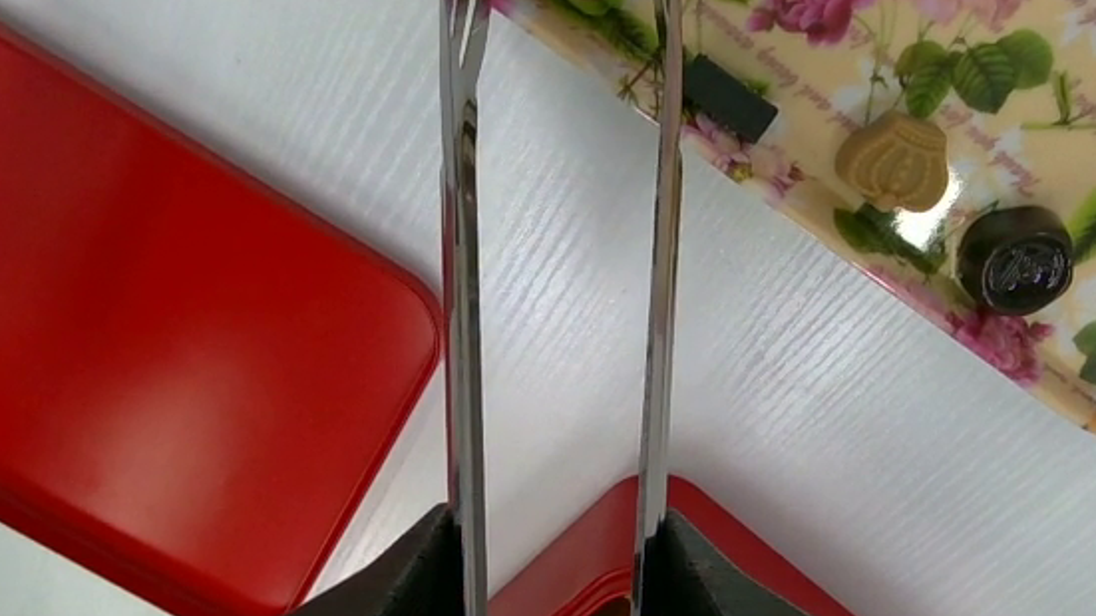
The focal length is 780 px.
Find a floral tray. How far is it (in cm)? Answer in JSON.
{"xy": [1055, 60], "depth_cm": 19.2}
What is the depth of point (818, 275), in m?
0.23
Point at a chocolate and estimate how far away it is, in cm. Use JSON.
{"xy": [1015, 259], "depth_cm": 20.5}
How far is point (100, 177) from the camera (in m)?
0.25
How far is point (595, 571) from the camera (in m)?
0.23
